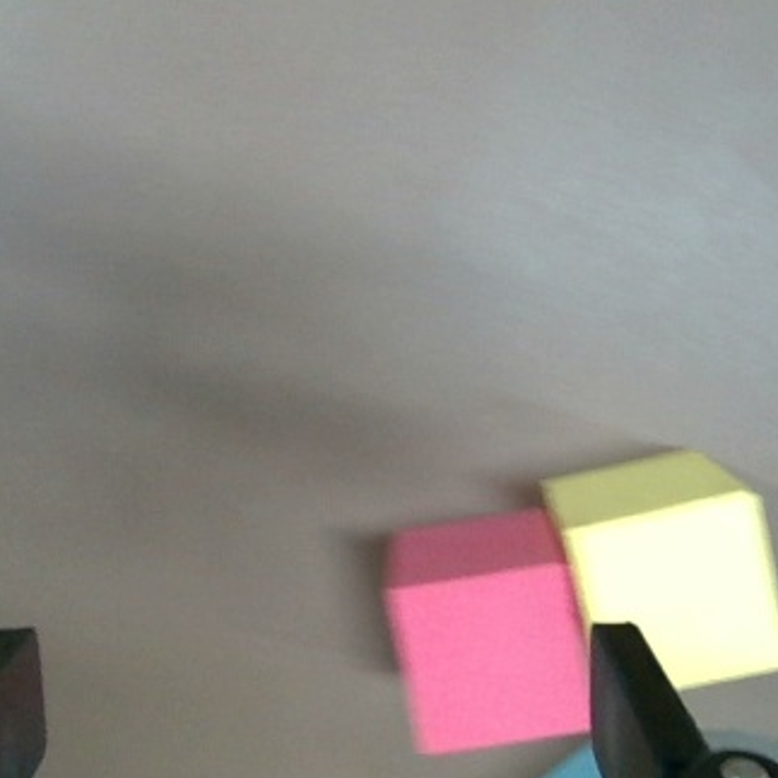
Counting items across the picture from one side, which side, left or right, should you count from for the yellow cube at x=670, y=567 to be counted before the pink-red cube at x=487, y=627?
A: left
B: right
B
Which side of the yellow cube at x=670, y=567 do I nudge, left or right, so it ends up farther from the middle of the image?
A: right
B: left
B
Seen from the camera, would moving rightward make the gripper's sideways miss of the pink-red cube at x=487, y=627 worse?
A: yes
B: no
B
